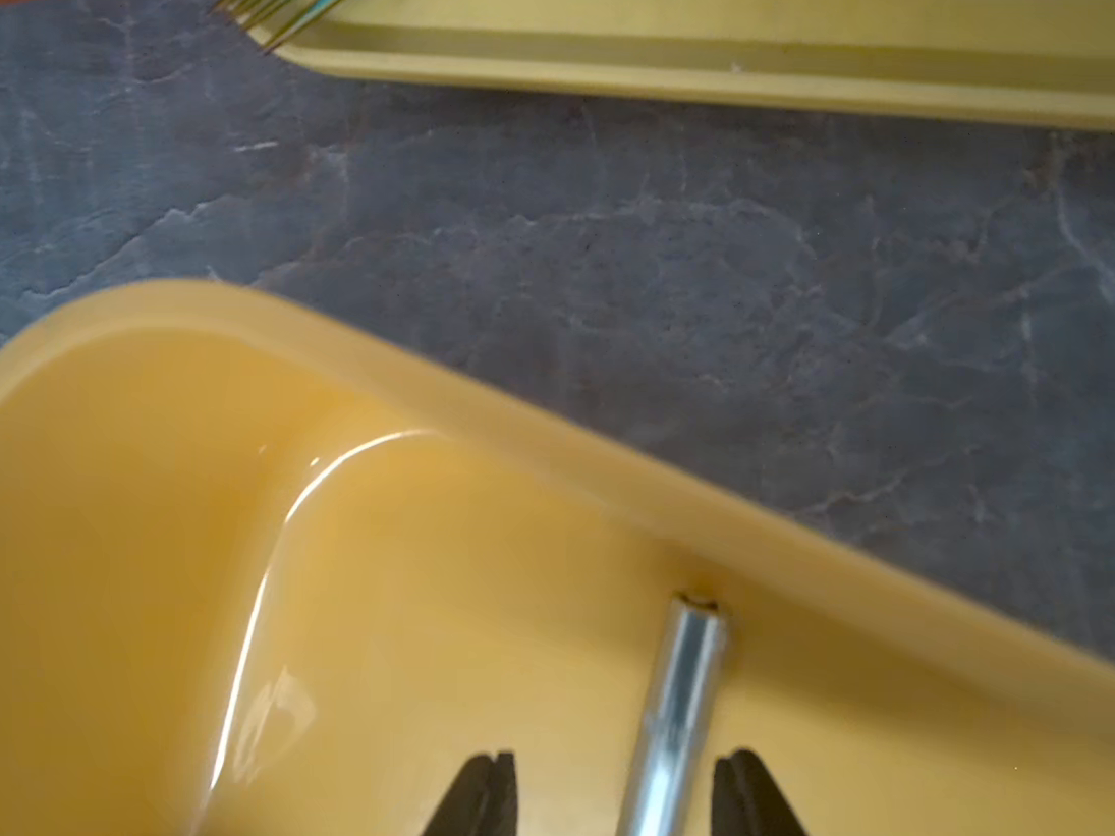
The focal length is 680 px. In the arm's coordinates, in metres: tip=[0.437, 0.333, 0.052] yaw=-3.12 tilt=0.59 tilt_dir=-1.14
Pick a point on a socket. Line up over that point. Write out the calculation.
Socket: at (673, 742)
Going straight down, the gripper lands at: (654, 717)
Gap right in the image ~ 0.004 m
Gap up in the image ~ -0.003 m
Image right, in the arm's axes = (cos(yaw), sin(yaw)) = (cos(-3.12), sin(-3.12)) = (-1.000, -0.022)
Image up, in the arm's axes = (-sin(yaw), cos(yaw)) = (0.022, -1.000)
Move = gap right * image right + gap up * image up = 0.004 * (-1.000, -0.022) + (-0.003) * (0.022, -1.000) = (-0.004, 0.003) m
Target = tip + move = (0.437, 0.333) + (-0.004, 0.003) = (0.433, 0.336) m
Distance to move = sqrt((-0.004)**2 + 0.003**2) = 0.005 m
Lined up before the move (within 0.02 m)? 0.005 < 0.02, so yes
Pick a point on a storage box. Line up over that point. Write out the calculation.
Storage box: at (75, 592)
Going straight down, the gripper lands at: (654, 717)
Gap right in the image ~ -0.093 m
Gap up in the image ~ 0.021 m
Image right, in the arm's axes = (cos(yaw), sin(yaw)) = (cos(-3.12), sin(-3.12)) = (-1.000, -0.022)
Image up, in the arm's axes = (-sin(yaw), cos(yaw)) = (0.022, -1.000)
Move = gap right * image right + gap up * image up = -0.093 * (-1.000, -0.022) + 0.021 * (0.022, -1.000) = (0.093, -0.019) m
Target = tip + move = (0.437, 0.333) + (0.093, -0.019) = (0.530, 0.314) m
Distance to move = sqrt(0.093**2 + (-0.019)**2) = 0.095 m
Lined up before the move (within 0.02 m)? 0.095 >= 0.02, so no
